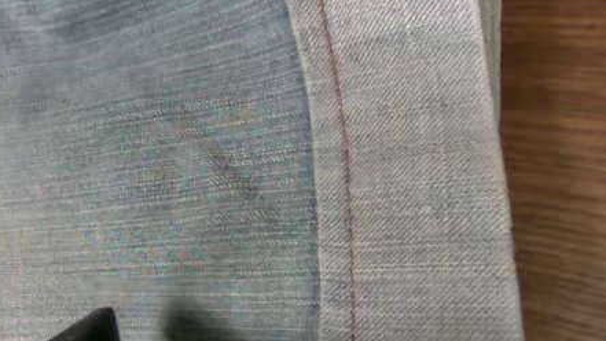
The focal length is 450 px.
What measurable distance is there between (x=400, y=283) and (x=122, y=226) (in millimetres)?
77

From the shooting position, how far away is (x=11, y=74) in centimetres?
13.2

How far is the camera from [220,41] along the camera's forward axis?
11.1cm

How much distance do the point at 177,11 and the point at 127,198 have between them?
5.2 centimetres

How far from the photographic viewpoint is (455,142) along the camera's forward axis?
0.08m

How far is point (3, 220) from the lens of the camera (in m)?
0.14

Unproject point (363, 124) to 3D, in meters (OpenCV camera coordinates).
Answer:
(0.013, -0.010, 0.093)

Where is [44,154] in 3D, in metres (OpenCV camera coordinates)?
(-0.077, -0.005, 0.130)

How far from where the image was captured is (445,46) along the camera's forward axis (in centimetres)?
8.4

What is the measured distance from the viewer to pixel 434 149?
0.281 ft

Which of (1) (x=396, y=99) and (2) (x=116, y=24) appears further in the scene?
(2) (x=116, y=24)

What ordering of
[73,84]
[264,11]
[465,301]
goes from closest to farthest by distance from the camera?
[465,301], [264,11], [73,84]

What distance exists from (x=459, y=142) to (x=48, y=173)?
0.11 meters

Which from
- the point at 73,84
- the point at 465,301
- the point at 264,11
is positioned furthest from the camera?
the point at 73,84

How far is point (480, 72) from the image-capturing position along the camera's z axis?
83 mm

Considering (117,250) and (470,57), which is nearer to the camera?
(470,57)

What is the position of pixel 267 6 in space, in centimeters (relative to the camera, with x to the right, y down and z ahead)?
(-0.8, -3.8, 10.4)

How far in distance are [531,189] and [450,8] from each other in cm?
4.2

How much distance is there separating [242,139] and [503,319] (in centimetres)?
6.8

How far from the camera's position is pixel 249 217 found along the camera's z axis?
0.361 feet

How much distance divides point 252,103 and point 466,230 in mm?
57

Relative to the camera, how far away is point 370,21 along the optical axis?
90mm

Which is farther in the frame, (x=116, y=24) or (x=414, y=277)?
(x=116, y=24)
